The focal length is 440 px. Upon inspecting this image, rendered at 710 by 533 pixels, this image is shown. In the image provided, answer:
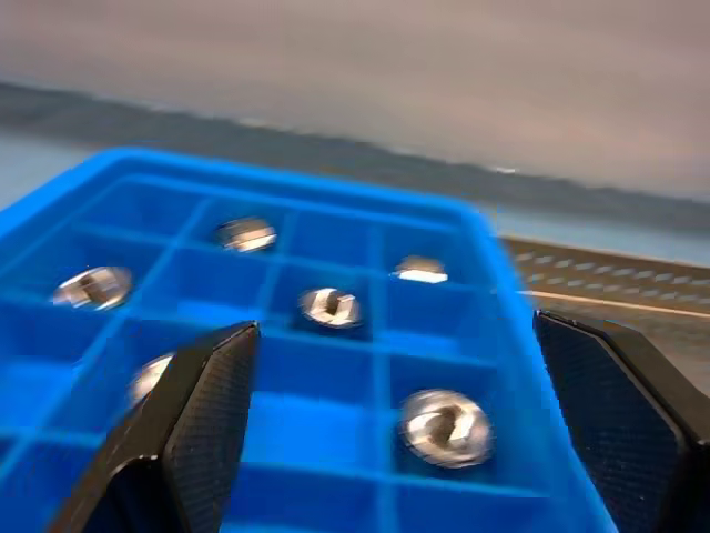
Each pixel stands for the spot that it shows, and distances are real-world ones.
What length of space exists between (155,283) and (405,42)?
1.288 ft

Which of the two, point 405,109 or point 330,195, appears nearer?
point 330,195

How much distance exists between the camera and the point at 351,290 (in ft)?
0.652

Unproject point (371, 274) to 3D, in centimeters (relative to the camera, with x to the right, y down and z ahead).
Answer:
(0.7, 0.1, 19.7)

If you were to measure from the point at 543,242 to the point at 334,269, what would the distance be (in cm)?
21.3

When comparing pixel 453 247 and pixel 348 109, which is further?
pixel 348 109

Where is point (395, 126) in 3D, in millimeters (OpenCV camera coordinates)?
(45, -169, 506)

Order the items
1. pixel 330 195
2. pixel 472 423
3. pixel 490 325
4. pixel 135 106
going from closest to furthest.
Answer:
pixel 472 423 → pixel 490 325 → pixel 330 195 → pixel 135 106

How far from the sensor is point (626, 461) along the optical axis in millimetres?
70

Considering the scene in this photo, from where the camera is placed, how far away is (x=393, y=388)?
6.82 inches

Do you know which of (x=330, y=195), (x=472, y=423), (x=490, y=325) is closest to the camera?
(x=472, y=423)

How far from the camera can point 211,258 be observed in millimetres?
192

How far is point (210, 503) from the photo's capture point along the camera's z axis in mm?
70

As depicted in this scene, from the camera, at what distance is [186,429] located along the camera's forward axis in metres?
0.065

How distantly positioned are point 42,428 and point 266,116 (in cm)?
44.4

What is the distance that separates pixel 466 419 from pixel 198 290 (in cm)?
12.8

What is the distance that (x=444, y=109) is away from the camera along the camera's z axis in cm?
49.4

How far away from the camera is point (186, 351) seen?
7.9 cm

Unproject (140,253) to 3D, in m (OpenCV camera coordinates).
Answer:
(-0.095, -0.008, 0.192)

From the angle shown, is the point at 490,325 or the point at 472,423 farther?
the point at 490,325

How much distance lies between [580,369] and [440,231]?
0.155 m

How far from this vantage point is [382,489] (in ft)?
0.393

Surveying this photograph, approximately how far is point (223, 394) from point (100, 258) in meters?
0.151
